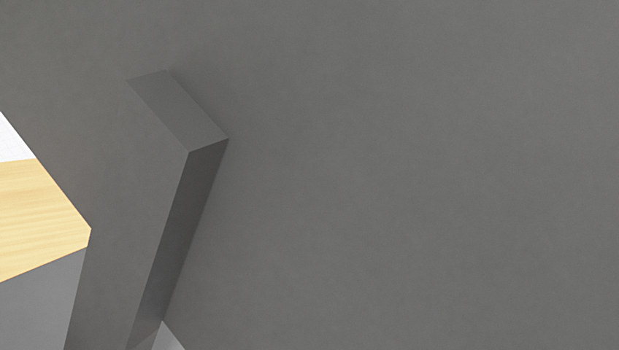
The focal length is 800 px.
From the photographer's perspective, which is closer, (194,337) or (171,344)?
(194,337)

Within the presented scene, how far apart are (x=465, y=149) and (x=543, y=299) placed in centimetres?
6.3

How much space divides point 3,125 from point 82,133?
0.266 m

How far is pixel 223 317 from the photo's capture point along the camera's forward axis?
459 mm

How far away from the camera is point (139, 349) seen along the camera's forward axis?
0.516 metres

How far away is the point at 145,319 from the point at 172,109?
6.04 inches

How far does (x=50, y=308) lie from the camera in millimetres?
609

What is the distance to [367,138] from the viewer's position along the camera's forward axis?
33.5cm

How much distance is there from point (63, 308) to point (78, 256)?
0.172 ft

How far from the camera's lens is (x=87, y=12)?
1.512 ft

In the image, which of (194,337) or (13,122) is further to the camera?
(13,122)

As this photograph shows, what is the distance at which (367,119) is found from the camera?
13.06 inches

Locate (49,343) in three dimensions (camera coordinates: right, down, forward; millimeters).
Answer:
(-191, 123, 589)

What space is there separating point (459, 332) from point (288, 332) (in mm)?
114

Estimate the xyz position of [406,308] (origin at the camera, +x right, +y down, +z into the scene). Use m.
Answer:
(0.042, 0.058, 0.350)

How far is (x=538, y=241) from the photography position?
0.291m

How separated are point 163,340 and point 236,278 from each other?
0.212 metres

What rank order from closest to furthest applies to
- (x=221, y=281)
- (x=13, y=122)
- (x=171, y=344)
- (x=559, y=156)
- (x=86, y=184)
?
(x=559, y=156)
(x=221, y=281)
(x=86, y=184)
(x=13, y=122)
(x=171, y=344)

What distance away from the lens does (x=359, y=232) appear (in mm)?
356

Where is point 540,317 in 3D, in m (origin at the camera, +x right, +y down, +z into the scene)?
(0.086, 0.053, 0.301)

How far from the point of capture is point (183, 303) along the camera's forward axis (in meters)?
0.485

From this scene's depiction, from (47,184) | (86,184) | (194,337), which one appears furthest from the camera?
(47,184)

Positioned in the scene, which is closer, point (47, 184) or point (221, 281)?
point (221, 281)
